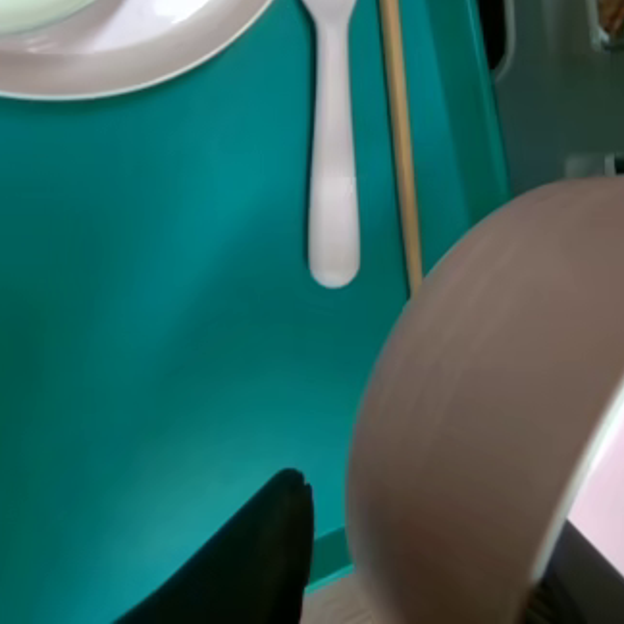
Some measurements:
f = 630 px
The side of the gripper that the teal tray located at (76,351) is on is the left.
In the gripper frame, the vertical correction needed to align with the wooden chopstick is 3.7cm up.
